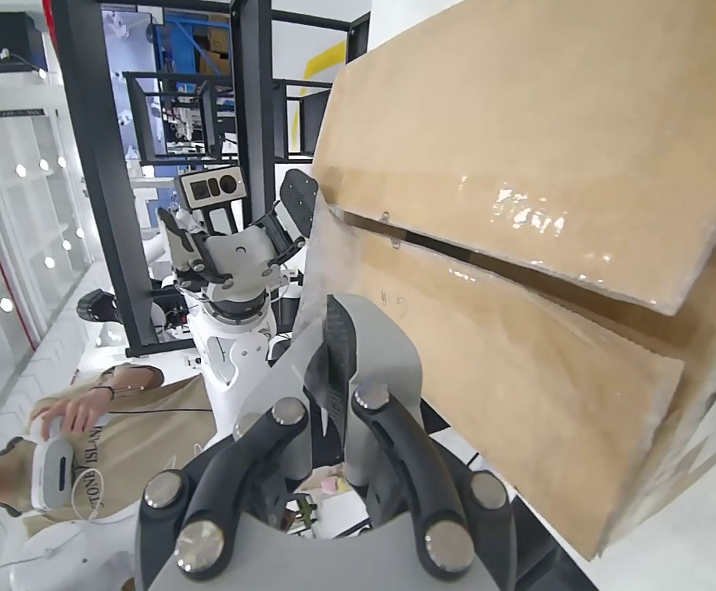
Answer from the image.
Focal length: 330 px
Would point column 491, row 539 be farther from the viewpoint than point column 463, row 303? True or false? False.
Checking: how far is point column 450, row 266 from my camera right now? Estimated at 18.6 centimetres.
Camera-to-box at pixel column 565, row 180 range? Depth: 11.5 centimetres.
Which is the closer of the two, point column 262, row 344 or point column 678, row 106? Point column 678, row 106 is the nearer one.
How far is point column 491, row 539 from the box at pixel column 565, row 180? Approximately 11.0 centimetres.
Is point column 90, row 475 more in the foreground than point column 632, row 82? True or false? False.
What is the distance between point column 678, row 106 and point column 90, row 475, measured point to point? They're about 99.1 centimetres apart.
